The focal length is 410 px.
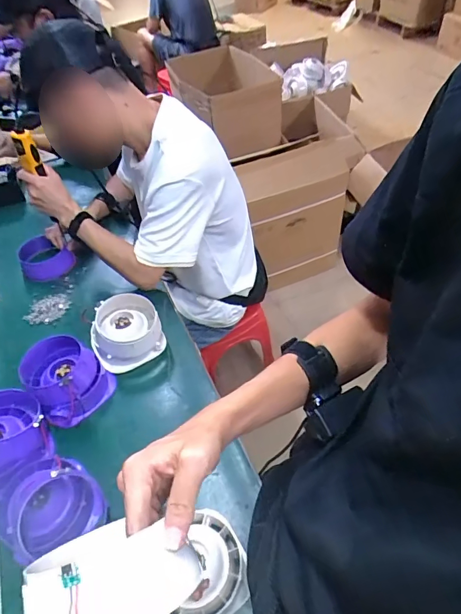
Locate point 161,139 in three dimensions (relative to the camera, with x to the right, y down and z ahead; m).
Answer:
(-0.140, -0.338, 0.830)

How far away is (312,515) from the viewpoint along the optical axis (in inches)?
14.49

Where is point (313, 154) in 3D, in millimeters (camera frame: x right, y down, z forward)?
(319, -588, 1582)

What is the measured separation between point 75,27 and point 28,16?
0.71m

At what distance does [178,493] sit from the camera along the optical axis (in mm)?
300

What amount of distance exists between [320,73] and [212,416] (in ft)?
8.10

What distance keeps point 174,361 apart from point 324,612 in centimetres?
57.1

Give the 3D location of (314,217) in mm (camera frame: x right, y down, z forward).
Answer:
(346, -368, 1683)

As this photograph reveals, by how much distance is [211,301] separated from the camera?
1.10 metres

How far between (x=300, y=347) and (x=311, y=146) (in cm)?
139.4

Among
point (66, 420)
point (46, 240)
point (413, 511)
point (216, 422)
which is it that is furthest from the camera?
point (46, 240)

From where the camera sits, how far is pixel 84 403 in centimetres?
74.3

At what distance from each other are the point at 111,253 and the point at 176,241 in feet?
0.50

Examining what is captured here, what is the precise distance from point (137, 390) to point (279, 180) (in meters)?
1.01

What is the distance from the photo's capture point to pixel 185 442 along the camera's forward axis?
12.99 inches

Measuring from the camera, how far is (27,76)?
2.507ft

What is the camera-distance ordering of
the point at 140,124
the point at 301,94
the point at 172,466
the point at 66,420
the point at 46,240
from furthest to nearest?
the point at 301,94
the point at 46,240
the point at 140,124
the point at 66,420
the point at 172,466

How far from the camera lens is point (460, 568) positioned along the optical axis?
23.4 centimetres

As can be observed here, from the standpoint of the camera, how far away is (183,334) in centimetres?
90.4

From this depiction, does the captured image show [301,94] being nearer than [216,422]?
No

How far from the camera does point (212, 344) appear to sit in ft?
4.03

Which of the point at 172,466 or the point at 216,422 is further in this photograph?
the point at 216,422

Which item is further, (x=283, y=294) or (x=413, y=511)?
(x=283, y=294)
